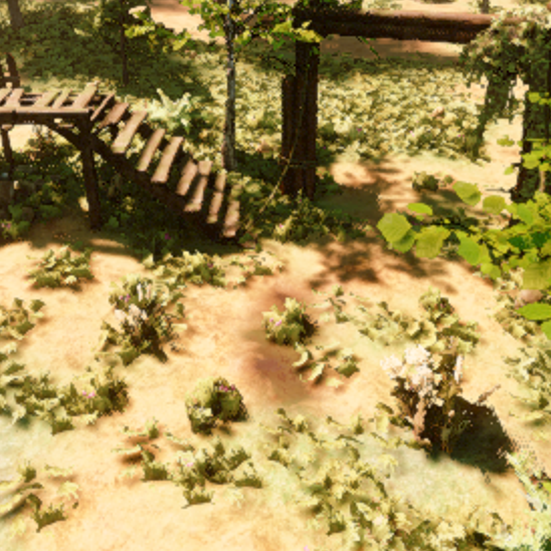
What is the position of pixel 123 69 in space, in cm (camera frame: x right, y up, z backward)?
(-387, 525, -1538)

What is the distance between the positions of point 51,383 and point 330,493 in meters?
3.47

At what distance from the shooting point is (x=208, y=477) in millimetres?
6935

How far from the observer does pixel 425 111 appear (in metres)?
14.9

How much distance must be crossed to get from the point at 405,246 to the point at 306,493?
5.08 m

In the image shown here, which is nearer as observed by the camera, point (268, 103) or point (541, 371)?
point (541, 371)

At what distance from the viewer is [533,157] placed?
3961mm

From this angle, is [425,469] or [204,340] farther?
[204,340]

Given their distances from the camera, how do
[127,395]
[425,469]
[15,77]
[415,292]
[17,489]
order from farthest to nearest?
[15,77] → [415,292] → [127,395] → [425,469] → [17,489]

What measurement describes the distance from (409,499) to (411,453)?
0.57 m

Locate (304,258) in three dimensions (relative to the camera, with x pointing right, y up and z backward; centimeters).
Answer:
(40, 34, -1037)

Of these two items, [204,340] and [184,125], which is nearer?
[204,340]

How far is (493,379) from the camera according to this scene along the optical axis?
27.6 feet

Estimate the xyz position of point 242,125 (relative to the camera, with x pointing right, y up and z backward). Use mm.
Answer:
(-741, 3241, -13452)

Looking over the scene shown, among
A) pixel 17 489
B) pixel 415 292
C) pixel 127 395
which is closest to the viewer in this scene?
pixel 17 489

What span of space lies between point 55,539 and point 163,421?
1703 millimetres

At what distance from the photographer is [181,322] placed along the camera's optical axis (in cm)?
899

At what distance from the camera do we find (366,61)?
18634 mm

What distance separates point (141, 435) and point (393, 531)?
2691 millimetres

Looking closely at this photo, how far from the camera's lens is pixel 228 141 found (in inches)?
457

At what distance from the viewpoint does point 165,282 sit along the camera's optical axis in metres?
9.59

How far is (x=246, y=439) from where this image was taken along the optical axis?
743 cm

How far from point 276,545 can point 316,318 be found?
11.3ft
